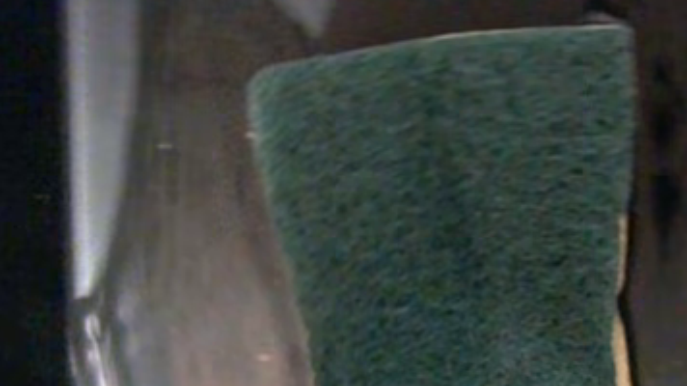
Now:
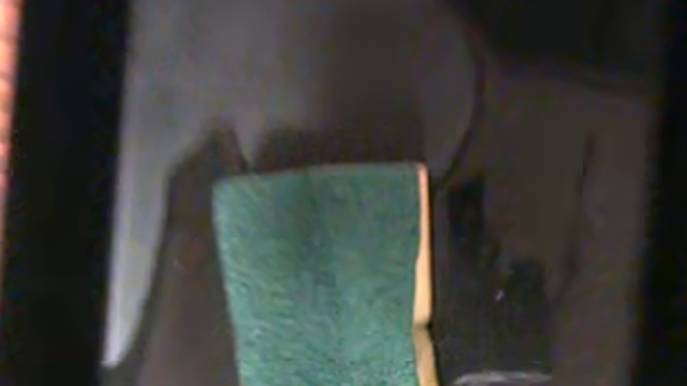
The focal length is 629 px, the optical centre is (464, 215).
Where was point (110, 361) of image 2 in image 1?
[81, 300]
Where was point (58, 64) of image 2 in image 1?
out of view
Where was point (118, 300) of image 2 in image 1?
[83, 210]
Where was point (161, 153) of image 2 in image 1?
out of view
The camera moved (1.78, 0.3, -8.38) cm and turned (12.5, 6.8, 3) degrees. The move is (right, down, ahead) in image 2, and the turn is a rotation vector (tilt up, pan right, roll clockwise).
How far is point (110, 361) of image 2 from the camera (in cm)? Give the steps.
Match in image 1: (81, 300)
Lens distortion: small
Corrected for the turn = (81, 300) rotated by (-12.5, -6.8, -3) degrees = (-50, 487)
Shift in x = -50 - 110 = -160 px
Pixels from centre = -50 - 464 = -514 px
Depth = (focal length * move right - pixels from centre * move ahead) / shift = (629 * 1.78 - (-514) * (-8.38)) / (-160) = (1119.62 - 4307.32) / (-160) = -3187.7 / (-160) = 19.9 cm
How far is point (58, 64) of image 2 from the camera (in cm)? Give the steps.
Match in image 1: out of view, so can't triangulate
Estimated depth: about 17.4 cm
